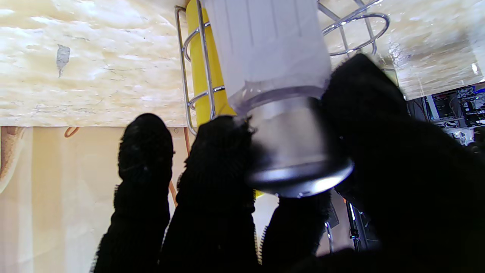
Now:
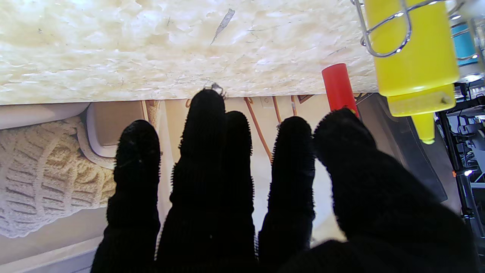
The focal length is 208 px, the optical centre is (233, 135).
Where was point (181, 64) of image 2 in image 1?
[29, 94]
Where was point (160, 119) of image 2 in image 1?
[21, 151]
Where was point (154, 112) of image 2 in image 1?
[12, 143]
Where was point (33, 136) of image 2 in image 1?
out of view
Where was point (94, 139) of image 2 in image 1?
out of view
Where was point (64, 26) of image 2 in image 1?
out of view
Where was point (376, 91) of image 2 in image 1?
hidden
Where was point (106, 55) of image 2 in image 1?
out of view
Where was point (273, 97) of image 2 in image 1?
[185, 127]
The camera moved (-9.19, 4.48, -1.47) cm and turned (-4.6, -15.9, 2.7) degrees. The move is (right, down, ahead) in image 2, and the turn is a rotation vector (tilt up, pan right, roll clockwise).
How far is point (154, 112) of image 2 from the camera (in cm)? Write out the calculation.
In image 1: (12, 143)
Lens distortion: too large to triangulate
Estimated depth ≈ 43.6 cm
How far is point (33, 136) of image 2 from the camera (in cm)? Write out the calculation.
In image 1: out of view, so can't triangulate
Estimated depth ≈ 32.5 cm
